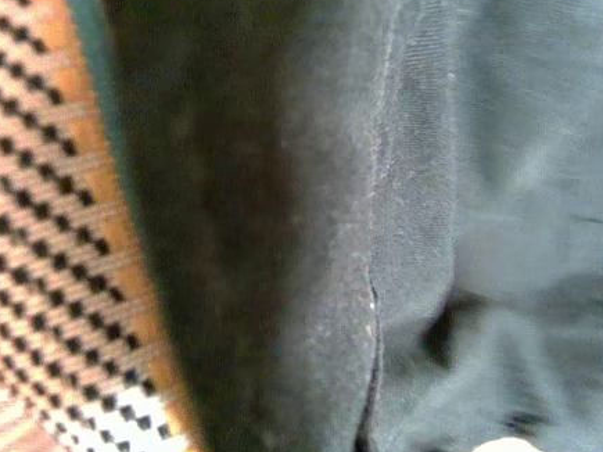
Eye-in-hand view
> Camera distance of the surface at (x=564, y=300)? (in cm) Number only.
32.3
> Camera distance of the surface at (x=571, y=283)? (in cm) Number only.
32.6
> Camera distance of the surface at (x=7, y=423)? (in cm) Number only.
15.2
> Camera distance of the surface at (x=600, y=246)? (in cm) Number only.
33.5
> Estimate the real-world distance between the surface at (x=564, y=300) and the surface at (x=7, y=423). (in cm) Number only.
33.6
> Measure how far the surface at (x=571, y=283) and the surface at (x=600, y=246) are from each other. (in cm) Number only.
3.8
